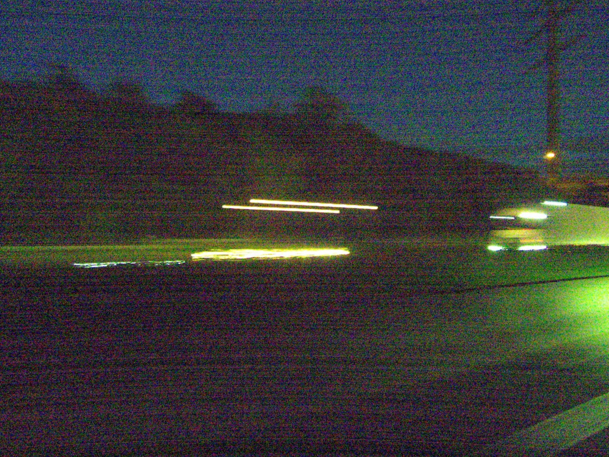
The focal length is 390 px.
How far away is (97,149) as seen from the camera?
32563 millimetres

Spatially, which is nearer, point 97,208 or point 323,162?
point 97,208

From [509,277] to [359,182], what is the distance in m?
36.4

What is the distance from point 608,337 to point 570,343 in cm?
89

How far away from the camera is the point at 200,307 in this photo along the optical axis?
2983 mm

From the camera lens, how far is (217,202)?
1047 inches

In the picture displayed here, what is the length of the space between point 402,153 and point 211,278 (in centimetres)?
6554

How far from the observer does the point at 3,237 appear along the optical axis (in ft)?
66.9

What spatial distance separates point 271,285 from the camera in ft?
11.5

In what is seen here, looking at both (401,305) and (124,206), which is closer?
(401,305)

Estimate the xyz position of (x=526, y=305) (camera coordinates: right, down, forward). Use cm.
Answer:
(286, 96, 524)

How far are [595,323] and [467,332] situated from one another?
2.88 meters

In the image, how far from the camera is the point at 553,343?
5214 mm

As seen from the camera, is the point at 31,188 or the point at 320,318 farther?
the point at 31,188

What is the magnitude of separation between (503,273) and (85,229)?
22028 mm

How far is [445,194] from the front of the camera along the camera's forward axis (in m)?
44.9

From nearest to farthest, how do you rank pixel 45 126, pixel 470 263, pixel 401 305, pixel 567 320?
pixel 401 305 → pixel 470 263 → pixel 567 320 → pixel 45 126

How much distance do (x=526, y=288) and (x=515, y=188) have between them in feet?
247

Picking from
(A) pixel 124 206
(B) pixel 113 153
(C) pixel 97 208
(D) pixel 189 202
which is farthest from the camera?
(B) pixel 113 153

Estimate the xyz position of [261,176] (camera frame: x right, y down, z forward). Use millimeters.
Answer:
(-3275, -3774, 29360)

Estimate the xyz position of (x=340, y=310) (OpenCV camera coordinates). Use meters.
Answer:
(0.32, 0.71, 3.53)

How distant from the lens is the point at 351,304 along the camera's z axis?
143 inches

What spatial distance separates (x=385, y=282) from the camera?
415 cm
